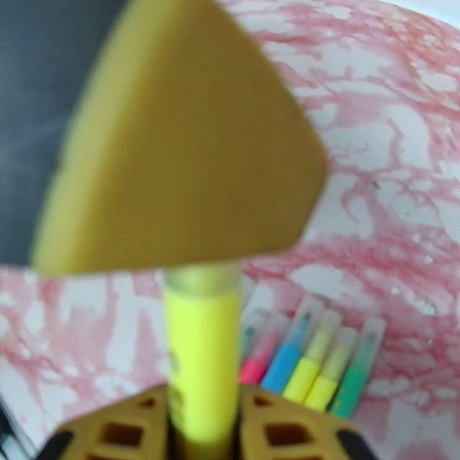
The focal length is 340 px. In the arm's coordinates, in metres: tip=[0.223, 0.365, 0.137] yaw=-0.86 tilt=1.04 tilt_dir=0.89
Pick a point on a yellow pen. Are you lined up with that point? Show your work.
Yellow pen: at (201, 342)
Going straight down, the gripper lands at: (216, 404)
Offset right in the image ≈ 0.008 m (as if seen from straight overhead; perspective puts the point's pixel left of the landing spot)
Offset up in the image ≈ 0.010 m
Image right, in the arm's axes = (cos(yaw), sin(yaw)) = (cos(-0.86), sin(-0.86)) = (0.652, -0.758)
Image up, in the arm's axes = (-sin(yaw), cos(yaw)) = (0.758, 0.652)
Move = offset right × image right + offset up × image up = 0.008 × (0.652, -0.758) + 0.010 × (0.758, 0.652) = (0.013, 0.000) m
New position = tip + move = (0.223, 0.365) + (0.013, 0.000) = (0.236, 0.365) m
Length of the move = √(0.013² + 0.000²) = 0.013 m
Lined up (within 0.02 m)? 0.013 < 0.02, so yes
